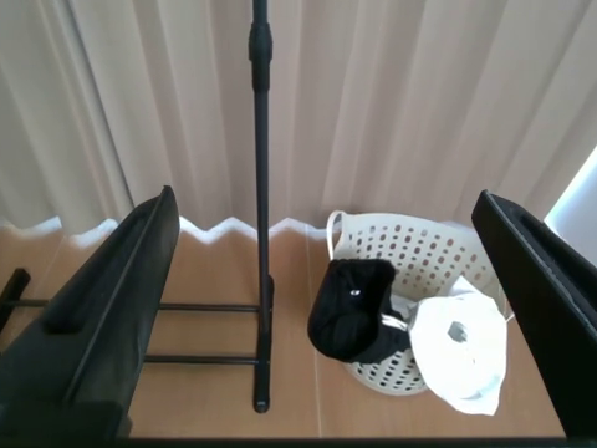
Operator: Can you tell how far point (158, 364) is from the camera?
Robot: ~108.2 cm.
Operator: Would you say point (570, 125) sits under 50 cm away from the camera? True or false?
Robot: False.
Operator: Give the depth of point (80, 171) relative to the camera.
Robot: ~122.6 cm.
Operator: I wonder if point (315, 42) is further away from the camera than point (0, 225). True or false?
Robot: False.
